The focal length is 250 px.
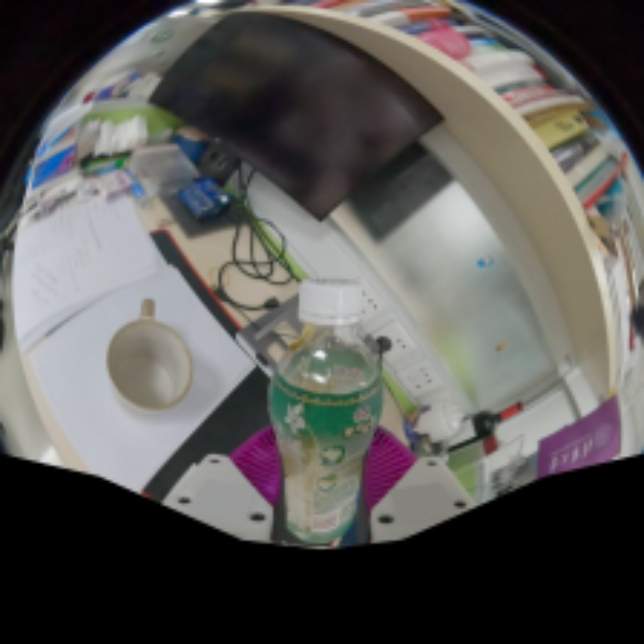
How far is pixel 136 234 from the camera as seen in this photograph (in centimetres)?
31.2

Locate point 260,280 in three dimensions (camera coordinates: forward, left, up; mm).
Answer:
(484, 124, 81)

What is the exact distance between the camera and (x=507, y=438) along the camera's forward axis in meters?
0.434

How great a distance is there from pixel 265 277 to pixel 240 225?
0.484 feet

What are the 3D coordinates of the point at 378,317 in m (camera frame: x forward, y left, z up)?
(0.523, -0.117, 0.007)

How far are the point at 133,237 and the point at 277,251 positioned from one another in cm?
32.5

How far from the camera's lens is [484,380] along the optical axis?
1.674 ft

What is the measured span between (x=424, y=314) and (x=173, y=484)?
1.763ft

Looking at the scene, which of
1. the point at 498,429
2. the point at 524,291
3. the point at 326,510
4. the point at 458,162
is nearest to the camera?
the point at 326,510

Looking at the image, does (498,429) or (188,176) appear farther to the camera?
(498,429)

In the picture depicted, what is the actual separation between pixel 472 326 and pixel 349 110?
19.39 inches

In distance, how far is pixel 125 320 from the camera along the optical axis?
245 millimetres

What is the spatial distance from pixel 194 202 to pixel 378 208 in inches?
14.55

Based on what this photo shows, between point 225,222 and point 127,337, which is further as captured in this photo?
point 225,222

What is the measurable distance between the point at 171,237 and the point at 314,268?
309 millimetres

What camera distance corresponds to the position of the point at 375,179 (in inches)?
17.27

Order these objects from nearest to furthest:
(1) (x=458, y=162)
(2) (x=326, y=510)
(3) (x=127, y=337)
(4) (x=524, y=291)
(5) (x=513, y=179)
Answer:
(2) (x=326, y=510), (3) (x=127, y=337), (5) (x=513, y=179), (1) (x=458, y=162), (4) (x=524, y=291)

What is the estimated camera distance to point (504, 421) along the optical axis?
0.446m

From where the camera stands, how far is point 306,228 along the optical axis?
0.515 meters

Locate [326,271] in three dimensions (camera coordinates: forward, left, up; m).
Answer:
(0.537, -0.007, 0.107)

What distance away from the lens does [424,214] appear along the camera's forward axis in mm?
434

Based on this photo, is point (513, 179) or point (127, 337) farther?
point (513, 179)

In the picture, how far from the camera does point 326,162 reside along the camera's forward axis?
1.238 feet
